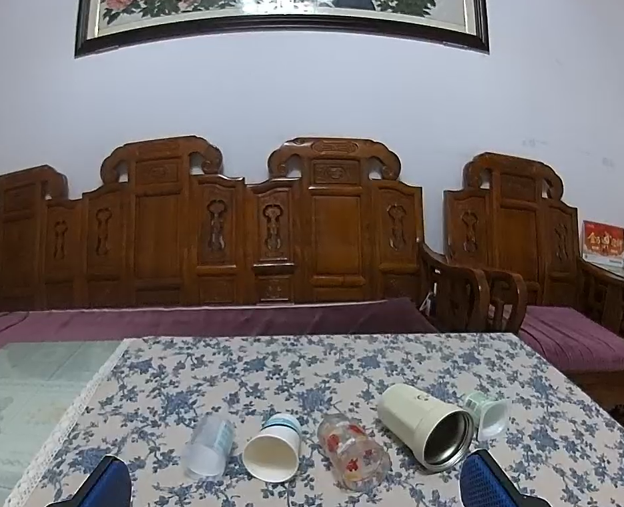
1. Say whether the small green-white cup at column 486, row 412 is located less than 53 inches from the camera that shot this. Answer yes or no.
yes
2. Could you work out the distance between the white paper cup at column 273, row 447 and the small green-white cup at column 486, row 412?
It's about 33.5 centimeters.
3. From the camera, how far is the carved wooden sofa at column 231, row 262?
Around 159.2 centimeters.
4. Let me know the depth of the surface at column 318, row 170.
It's roughly 162.4 centimeters from the lens.
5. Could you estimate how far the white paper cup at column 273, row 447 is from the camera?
Roughly 45.4 centimeters.
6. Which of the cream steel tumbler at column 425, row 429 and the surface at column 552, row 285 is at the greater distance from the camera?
The surface at column 552, row 285 is farther.
